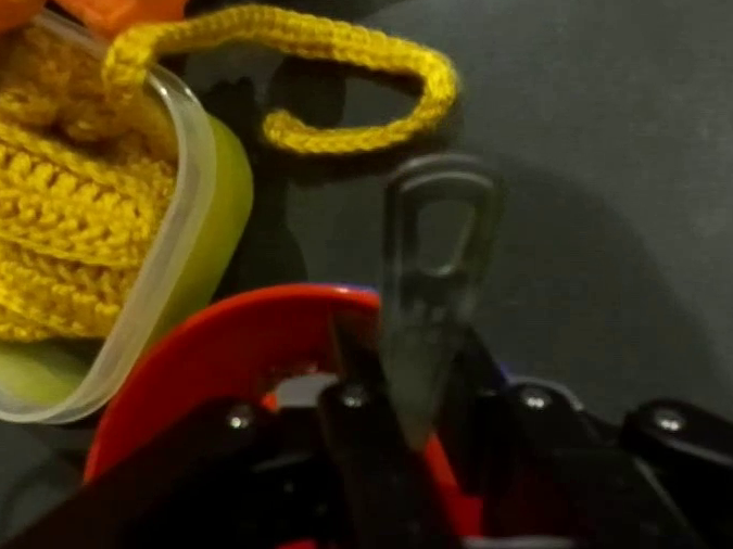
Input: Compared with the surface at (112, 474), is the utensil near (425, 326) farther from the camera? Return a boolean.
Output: true
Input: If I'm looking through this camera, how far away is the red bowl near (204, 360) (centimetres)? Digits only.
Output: 24.4
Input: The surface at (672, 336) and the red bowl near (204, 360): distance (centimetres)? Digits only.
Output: 13.8
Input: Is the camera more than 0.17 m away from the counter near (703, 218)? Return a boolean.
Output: true
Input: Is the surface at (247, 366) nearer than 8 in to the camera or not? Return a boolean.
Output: false
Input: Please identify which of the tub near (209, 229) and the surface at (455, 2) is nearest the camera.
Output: tub near (209, 229)
